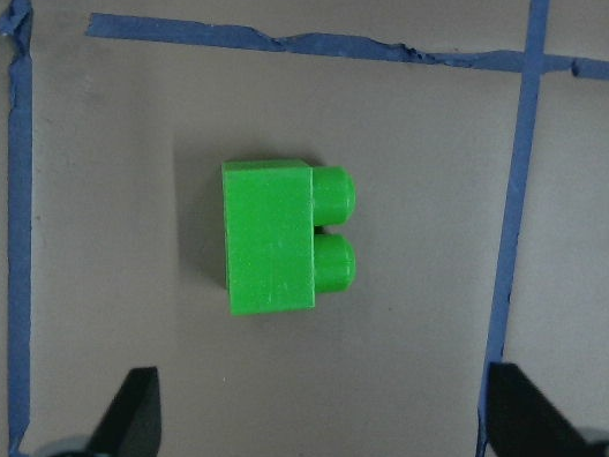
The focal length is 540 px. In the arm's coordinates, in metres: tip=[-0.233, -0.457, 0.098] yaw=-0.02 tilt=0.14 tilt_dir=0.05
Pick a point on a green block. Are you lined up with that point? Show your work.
Green block: pixel (282, 263)
Where the gripper would land: (286, 304)
Error right in the picture ≈ -0.002 m
Error up in the picture ≈ 0.019 m
Picture right, in the arm's axes = (cos(yaw), sin(yaw)) = (cos(-0.02), sin(-0.02)) = (1.000, -0.020)
Picture up, in the arm's axes = (-sin(yaw), cos(yaw)) = (0.020, 1.000)
Move = error right × picture right + error up × picture up = -0.002 × (1.000, -0.020) + 0.019 × (0.020, 1.000) = (-0.002, 0.019) m
New position = tip + move = (-0.233, -0.457) + (-0.002, 0.019) = (-0.235, -0.438) m
Distance to move = √((-0.002)² + 0.019²) = 0.019 m
Lined up (within 0.02 m)? 0.019 < 0.02, so yes
